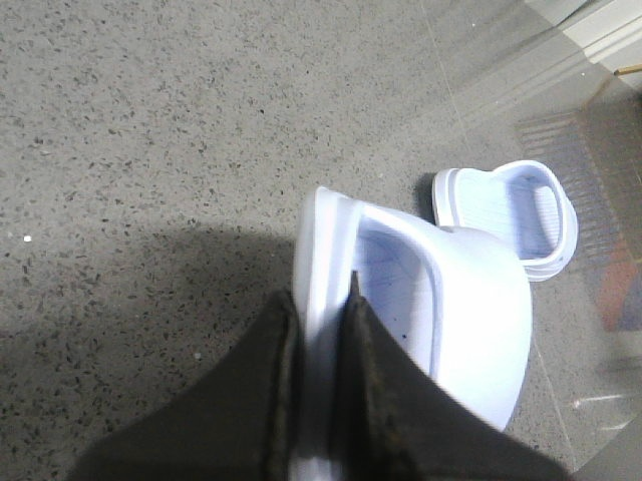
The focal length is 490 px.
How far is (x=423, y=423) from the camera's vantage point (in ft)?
0.22

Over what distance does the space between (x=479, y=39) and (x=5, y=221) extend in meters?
0.58

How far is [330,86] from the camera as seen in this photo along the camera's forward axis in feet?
1.18

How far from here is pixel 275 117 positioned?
0.30 m

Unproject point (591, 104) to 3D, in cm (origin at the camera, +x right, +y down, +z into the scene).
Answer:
(48.9, -20.6, 90.0)

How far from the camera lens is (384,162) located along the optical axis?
0.37 m

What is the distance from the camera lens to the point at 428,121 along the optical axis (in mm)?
443

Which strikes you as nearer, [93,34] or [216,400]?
[216,400]

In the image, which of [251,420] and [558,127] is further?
[558,127]

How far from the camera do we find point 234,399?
0.07 m

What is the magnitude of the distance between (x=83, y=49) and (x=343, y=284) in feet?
0.61

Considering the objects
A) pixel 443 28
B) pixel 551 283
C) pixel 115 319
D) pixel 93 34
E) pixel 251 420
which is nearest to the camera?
pixel 251 420

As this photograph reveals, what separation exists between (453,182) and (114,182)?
0.25m

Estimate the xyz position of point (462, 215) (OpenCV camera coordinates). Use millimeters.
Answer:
(107, -2, 373)

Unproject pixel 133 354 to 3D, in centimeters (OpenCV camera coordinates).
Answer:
(-7.5, 5.4, 19.7)

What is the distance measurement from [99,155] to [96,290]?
6.1 centimetres

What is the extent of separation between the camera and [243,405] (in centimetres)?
7.0

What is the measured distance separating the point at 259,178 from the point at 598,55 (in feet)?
3.39

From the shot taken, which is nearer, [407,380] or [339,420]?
[407,380]

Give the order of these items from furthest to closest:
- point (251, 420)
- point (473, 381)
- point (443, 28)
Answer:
point (443, 28) → point (473, 381) → point (251, 420)

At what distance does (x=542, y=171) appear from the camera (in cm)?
44.9

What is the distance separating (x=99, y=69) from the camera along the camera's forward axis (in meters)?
0.23

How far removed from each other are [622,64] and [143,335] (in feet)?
4.11
